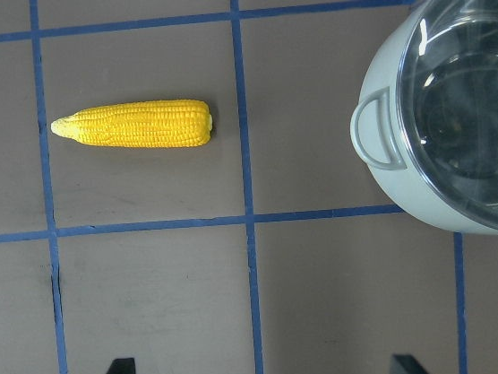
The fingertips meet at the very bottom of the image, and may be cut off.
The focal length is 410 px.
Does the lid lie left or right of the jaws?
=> right
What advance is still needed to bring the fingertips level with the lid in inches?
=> 11.1
